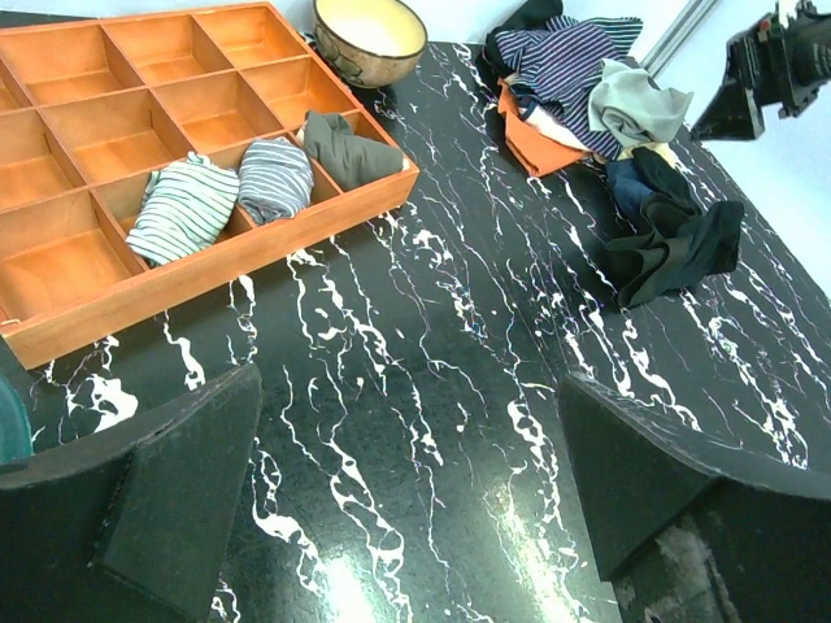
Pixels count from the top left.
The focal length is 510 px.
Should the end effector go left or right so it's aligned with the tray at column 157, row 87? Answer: Left
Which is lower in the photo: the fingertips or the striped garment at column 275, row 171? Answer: The fingertips
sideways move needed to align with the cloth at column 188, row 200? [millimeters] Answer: 166 mm to the left
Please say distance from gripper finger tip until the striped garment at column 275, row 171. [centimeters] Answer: 31.6 cm
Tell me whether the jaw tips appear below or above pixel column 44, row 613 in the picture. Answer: Above
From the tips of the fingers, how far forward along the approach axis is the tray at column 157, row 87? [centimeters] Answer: 34.1 cm
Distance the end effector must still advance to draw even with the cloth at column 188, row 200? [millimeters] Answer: 218 mm
